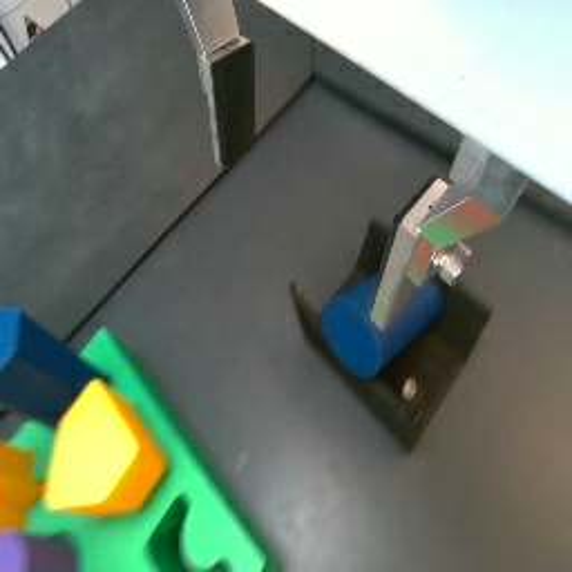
Which is further off, the spot at x=59, y=329 or the spot at x=378, y=423? -> the spot at x=59, y=329
What's the straight distance from the spot at x=392, y=298 over to the spot at x=378, y=423 in centimeters? Round it. Write numbers in words. -> twenty centimetres
the depth at the spot at x=36, y=296 in centimeters? Round it. Write numbers in words. -> forty centimetres
